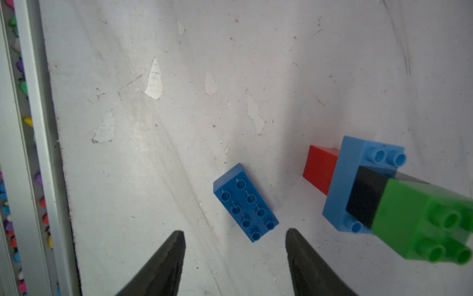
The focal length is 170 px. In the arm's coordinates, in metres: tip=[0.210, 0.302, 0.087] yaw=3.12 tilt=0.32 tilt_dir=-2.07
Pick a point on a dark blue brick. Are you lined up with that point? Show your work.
Dark blue brick: at (245, 202)
Spot straight below the gripper: (226, 197)
Gap right in the picture: about 0.018 m
Gap up in the picture: about -0.009 m
Picture right, in the arm's axes = (cos(yaw), sin(yaw)) = (cos(3.12), sin(3.12)) = (-1.000, 0.022)
Picture up, in the arm's axes = (-sin(yaw), cos(yaw)) = (-0.022, -1.000)
Move = gap right * picture right + gap up * picture up = 0.018 * (-1.000, 0.022) + (-0.009) * (-0.022, -1.000) = (-0.018, 0.009) m
Target = tip + move = (0.210, 0.302) + (-0.018, 0.009) = (0.192, 0.311) m
Distance to move = sqrt((-0.018)^2 + 0.009^2) = 0.02012 m
Lined up (within 0.02 m)? 0.02012 >= 0.02, so no
